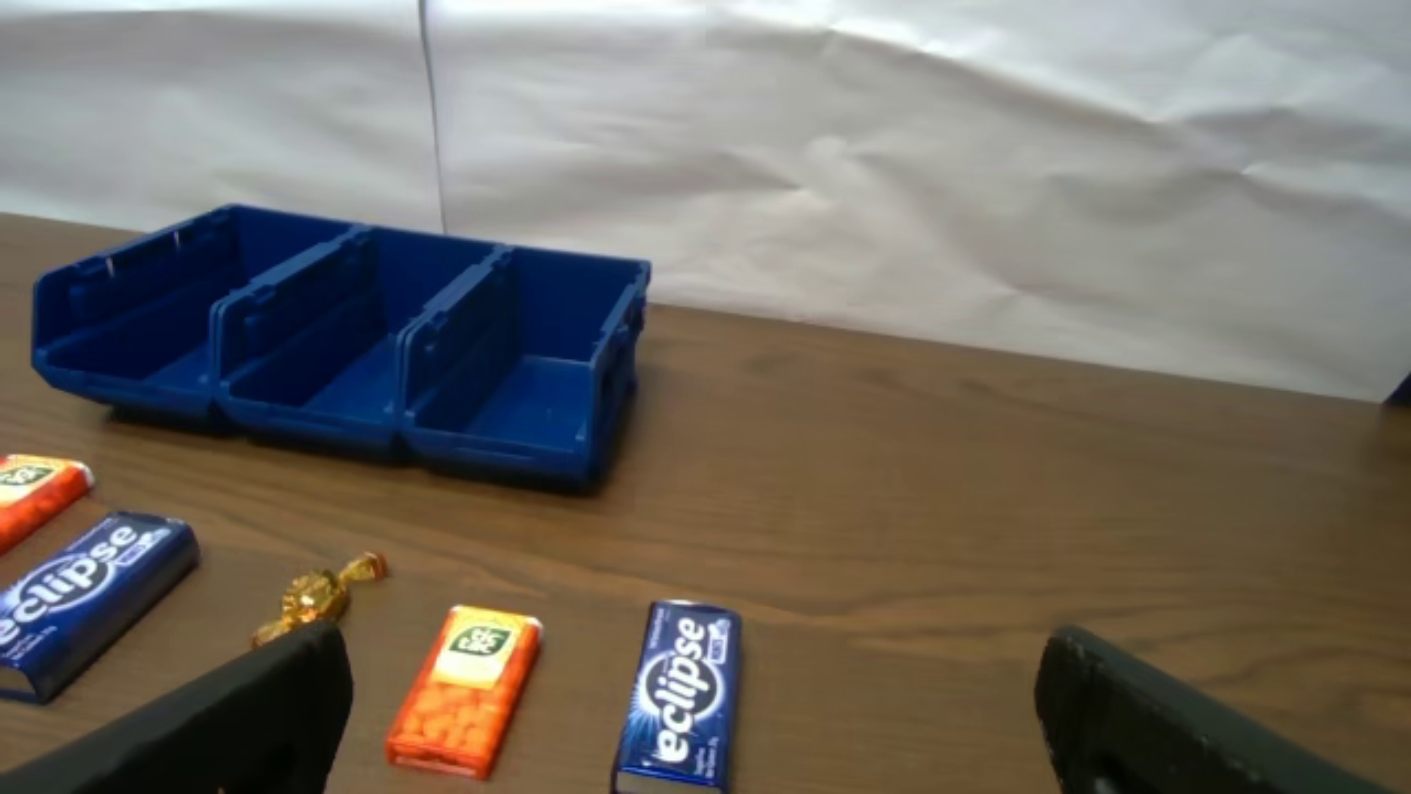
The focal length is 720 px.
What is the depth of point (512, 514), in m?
0.373
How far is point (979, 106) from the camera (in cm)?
51.8
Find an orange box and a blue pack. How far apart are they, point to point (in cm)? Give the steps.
Orange box: at (466, 684), depth ≈ 26.6 cm
Blue pack: at (677, 693), depth ≈ 25.8 cm
Gap across the image ≈ 7.9 cm
Depth gap = 26.6 - 25.8 = 0.8 cm
Straight-line distance = sqrt(gap across the image^2 + depth gap^2) = sqrt(7.9^2 + 0.8^2) = 7.9 cm
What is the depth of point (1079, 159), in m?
0.528
